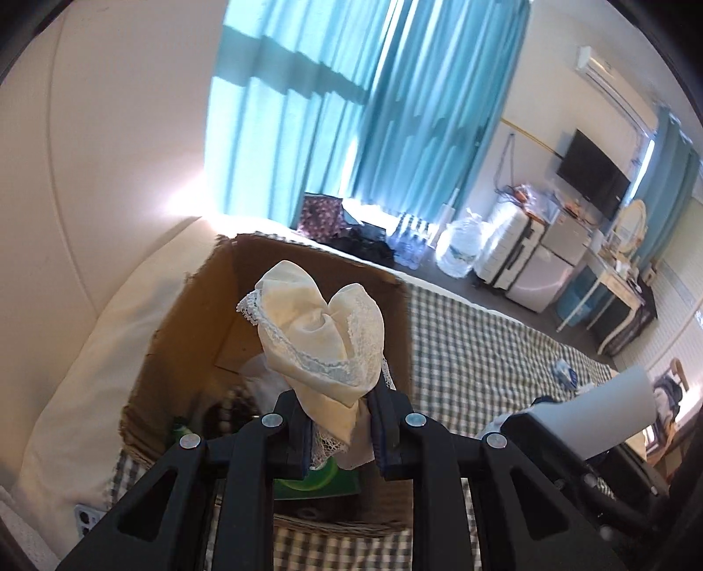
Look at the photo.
Prompt: I'm trying to figure out if the spot at (132, 250) or the spot at (166, 442) is closer to the camera. Which?
Response: the spot at (166, 442)

Prompt: I want to know how far the spot at (425, 210) is from the camera.
Response: 1.93 metres

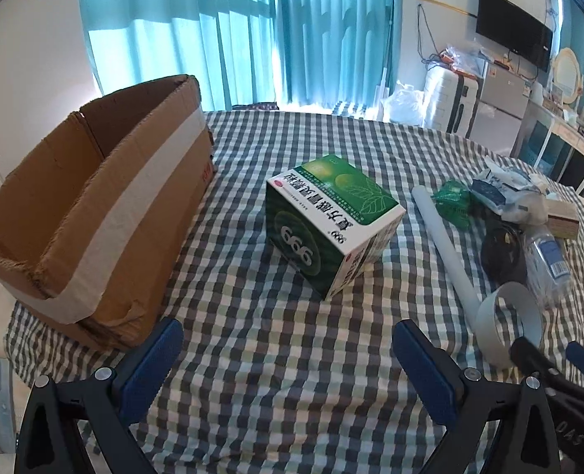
Prompt: I'm trying to figure out if the spot at (295, 366) or the spot at (223, 247) is closer to the camera. Which?
Response: the spot at (295, 366)

Prompt: I want to know how far the spot at (278, 293) is from the camera.
Response: 0.21 metres

